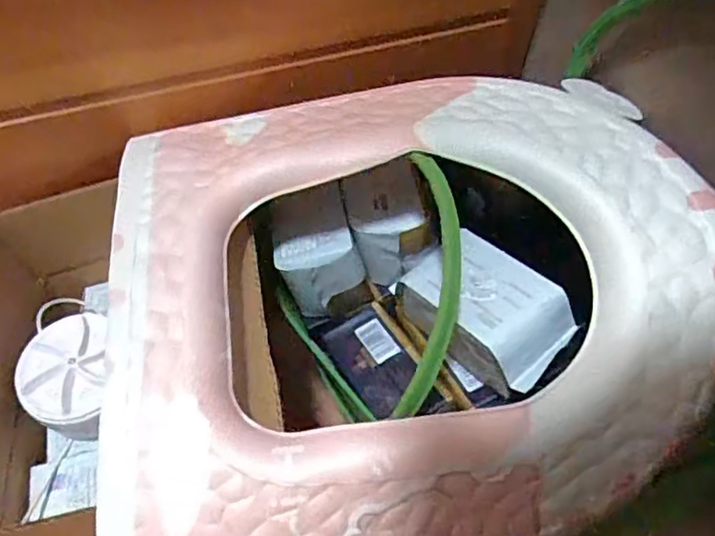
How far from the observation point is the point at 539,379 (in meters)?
0.41

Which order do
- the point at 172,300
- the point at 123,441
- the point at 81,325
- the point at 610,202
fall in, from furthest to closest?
the point at 81,325 > the point at 610,202 > the point at 172,300 > the point at 123,441

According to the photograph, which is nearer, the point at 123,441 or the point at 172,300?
the point at 123,441

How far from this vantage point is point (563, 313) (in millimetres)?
411

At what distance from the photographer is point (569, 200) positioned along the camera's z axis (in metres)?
0.41

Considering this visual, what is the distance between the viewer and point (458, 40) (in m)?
0.55

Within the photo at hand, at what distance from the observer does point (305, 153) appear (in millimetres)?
418

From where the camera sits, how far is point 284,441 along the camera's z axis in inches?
13.28

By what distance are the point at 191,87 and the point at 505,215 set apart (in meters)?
0.27

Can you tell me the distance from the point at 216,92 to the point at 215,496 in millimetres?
309

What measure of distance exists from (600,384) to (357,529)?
16.0 cm

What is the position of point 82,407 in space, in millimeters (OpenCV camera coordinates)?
(-200, 101, 434)

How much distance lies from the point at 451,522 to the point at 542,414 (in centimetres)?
7.8

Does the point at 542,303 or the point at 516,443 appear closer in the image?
the point at 516,443

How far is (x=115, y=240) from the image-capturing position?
38.3cm

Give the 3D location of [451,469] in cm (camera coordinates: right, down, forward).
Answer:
(5.0, 10.8, 33.2)

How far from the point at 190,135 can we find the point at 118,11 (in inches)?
3.73

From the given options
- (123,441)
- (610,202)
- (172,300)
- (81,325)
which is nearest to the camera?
(123,441)

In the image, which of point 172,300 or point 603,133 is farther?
point 603,133

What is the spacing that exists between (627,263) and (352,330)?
0.686 feet

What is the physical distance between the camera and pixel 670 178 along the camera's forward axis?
1.344 feet

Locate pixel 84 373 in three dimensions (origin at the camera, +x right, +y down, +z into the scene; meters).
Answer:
(-0.203, 0.078, 0.444)

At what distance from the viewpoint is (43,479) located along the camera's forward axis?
0.45 meters
